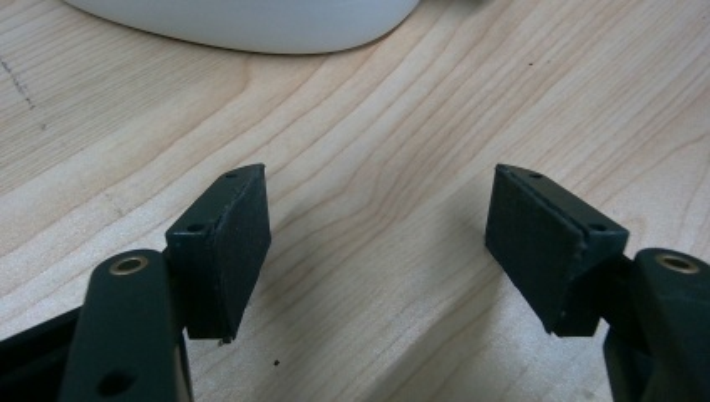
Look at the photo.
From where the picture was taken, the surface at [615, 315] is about 63mm away.
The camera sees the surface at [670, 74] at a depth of 137mm.
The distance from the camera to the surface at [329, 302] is 98mm.
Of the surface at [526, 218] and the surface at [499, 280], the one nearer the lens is the surface at [526, 218].
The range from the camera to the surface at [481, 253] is 105mm.
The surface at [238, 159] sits 117mm from the camera.
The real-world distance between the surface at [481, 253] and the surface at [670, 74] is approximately 110mm.
